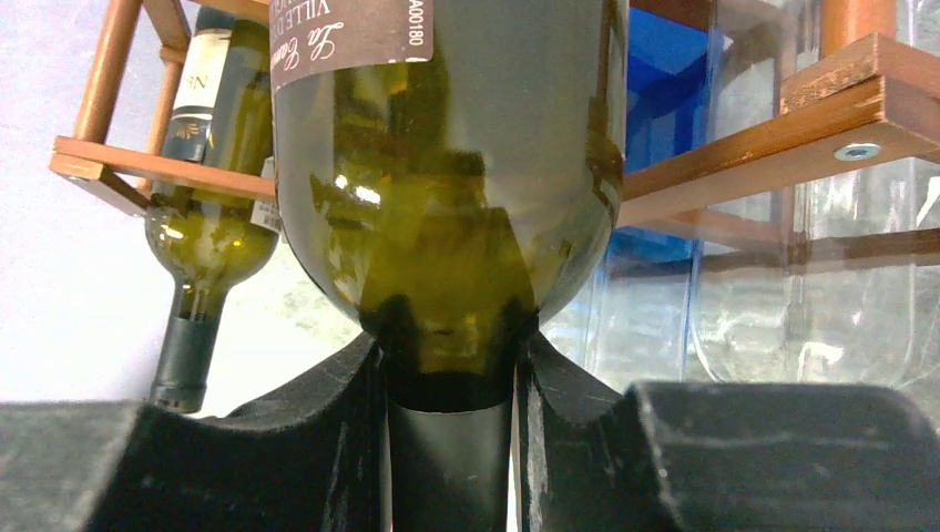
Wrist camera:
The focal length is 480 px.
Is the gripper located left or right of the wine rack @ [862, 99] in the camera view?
left
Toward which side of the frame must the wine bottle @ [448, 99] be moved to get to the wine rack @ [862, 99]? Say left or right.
right
